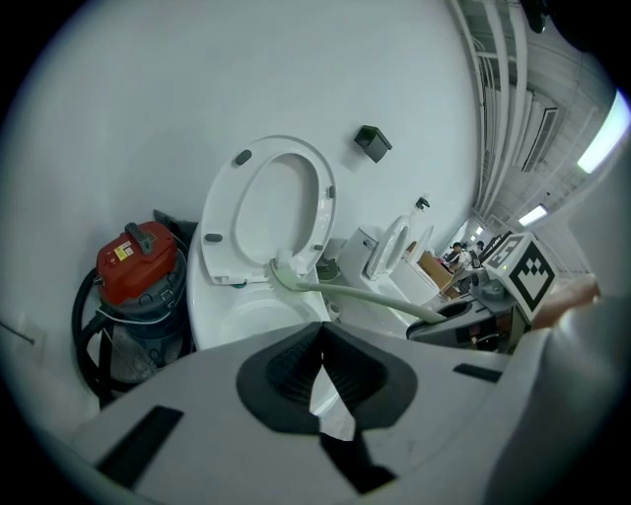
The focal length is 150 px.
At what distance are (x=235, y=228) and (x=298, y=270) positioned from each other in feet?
0.88

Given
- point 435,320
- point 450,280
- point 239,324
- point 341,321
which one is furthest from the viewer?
point 450,280

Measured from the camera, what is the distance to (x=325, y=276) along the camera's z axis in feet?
3.07

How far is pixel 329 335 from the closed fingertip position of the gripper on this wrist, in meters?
0.02

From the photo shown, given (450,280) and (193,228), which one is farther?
(450,280)

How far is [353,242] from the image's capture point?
949 mm

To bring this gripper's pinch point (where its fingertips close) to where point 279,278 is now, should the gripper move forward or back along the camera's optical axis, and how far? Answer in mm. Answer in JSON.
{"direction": "forward", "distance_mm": 157}

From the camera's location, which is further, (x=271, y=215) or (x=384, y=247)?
(x=384, y=247)

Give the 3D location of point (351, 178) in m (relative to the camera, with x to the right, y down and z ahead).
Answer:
(0.200, -0.437, 0.829)

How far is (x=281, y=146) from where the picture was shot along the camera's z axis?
11.70 inches

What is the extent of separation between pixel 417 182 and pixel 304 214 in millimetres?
1319

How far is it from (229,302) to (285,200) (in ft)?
1.07

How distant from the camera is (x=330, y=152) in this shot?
66.1 cm

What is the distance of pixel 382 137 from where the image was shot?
60.7 cm

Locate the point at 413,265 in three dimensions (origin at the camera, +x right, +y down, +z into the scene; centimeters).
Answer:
(118.6, 18.8, 166.0)

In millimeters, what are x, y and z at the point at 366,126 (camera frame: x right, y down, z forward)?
(244, -629, 606)

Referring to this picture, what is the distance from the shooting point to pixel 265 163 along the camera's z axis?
0.29 m

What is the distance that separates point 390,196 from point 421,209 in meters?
0.61

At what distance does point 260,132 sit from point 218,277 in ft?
1.78

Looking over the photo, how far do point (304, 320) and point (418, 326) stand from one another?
1.428 ft

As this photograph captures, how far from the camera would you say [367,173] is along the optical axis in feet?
2.80

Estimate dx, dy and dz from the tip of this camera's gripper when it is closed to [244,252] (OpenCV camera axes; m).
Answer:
(-0.198, -0.050, 0.249)

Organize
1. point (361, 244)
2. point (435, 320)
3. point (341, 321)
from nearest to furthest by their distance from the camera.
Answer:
point (435, 320)
point (361, 244)
point (341, 321)

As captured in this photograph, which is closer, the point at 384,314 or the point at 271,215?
the point at 271,215

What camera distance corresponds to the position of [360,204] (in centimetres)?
101.4

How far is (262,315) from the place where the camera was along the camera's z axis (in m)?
0.49

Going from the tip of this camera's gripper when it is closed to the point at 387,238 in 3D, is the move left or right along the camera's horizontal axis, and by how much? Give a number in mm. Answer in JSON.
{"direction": "right", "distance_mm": 389}
